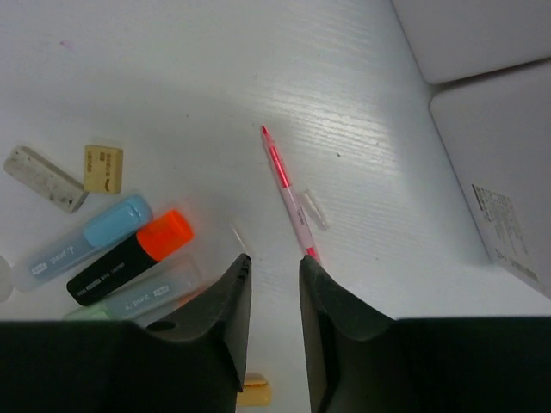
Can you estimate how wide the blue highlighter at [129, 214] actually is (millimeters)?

Roughly 23 mm.

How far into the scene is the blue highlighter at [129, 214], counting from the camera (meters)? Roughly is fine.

Roughly 0.23 m.

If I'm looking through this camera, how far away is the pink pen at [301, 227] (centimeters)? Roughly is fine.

Roughly 25 cm.

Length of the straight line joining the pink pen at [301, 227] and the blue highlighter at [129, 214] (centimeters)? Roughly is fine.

Roughly 12 cm.

